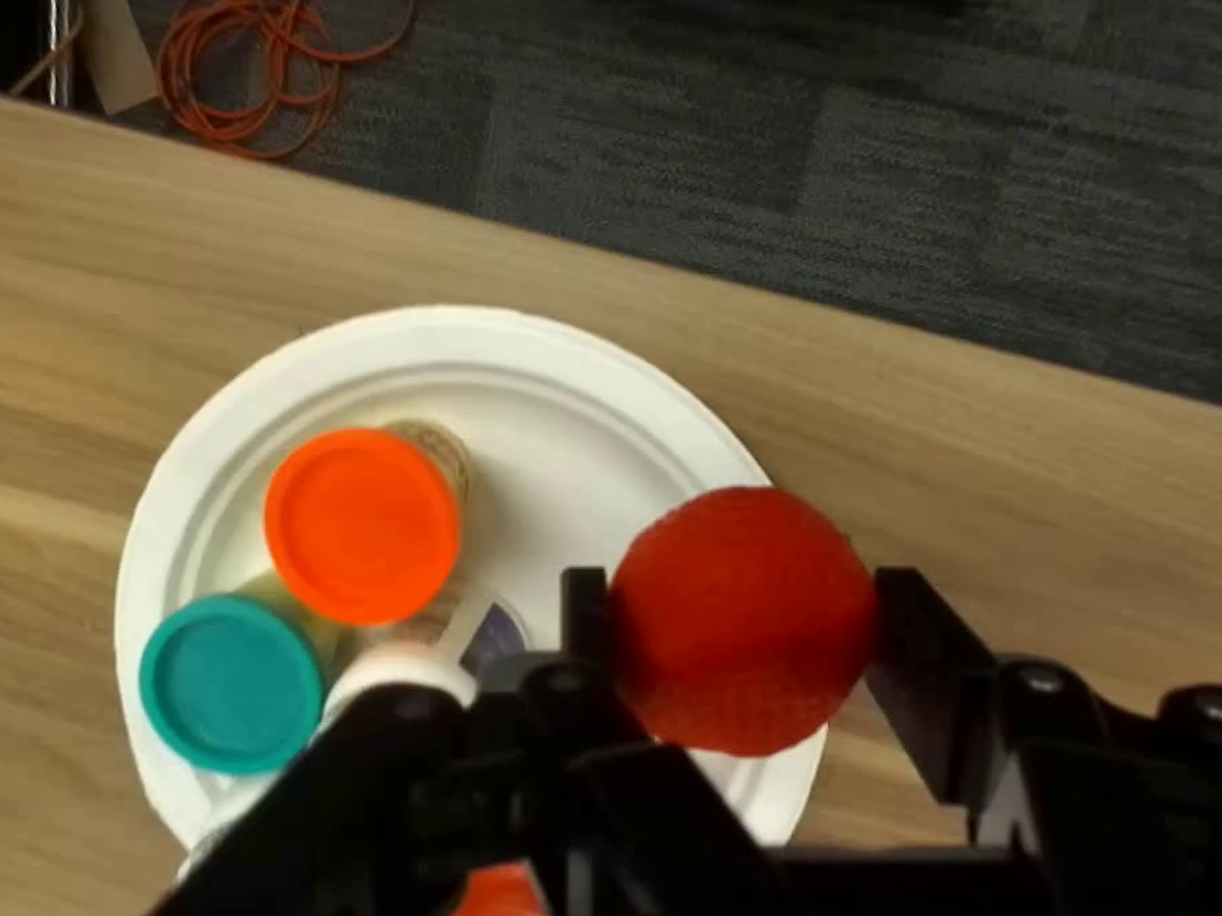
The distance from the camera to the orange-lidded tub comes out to 252 mm.
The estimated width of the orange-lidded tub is 51 mm.
